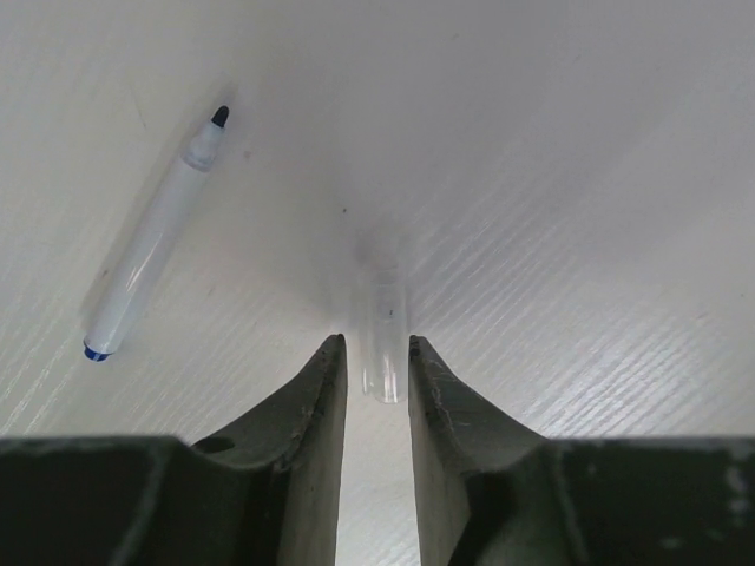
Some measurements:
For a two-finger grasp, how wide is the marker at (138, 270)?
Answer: 1.1 cm
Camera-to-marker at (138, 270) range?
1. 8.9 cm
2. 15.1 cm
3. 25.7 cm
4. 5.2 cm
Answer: 2
